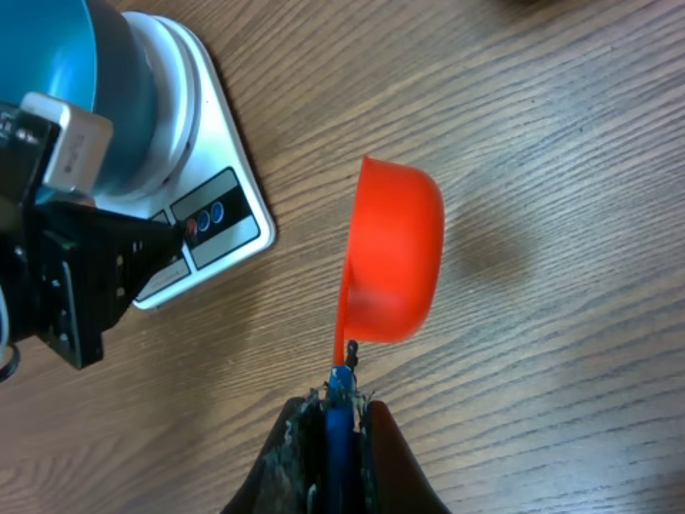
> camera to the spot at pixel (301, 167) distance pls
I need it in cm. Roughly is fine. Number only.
33
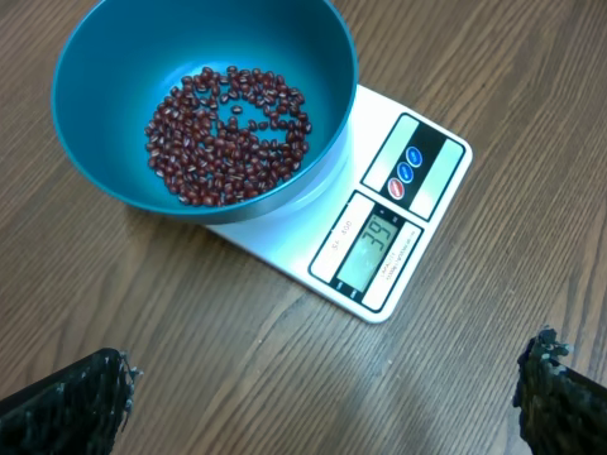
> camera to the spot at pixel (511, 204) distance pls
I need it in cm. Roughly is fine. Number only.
30
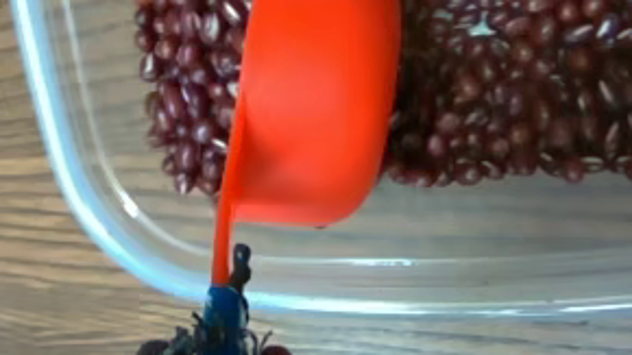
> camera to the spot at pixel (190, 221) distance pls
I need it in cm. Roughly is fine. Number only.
24
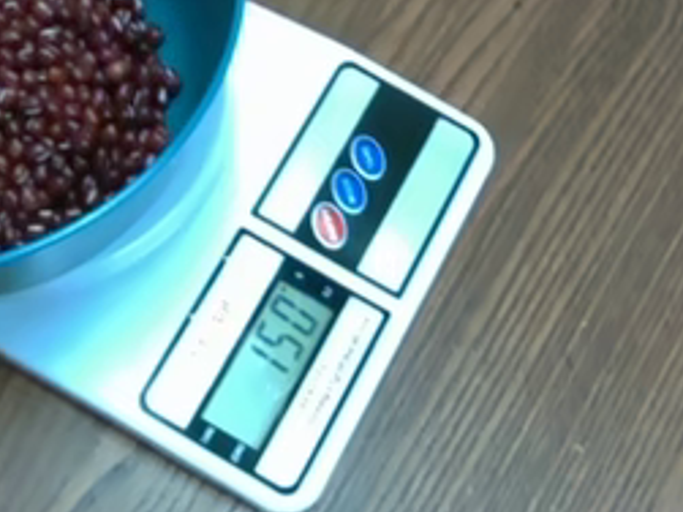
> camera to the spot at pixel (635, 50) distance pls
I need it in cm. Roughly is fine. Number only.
36
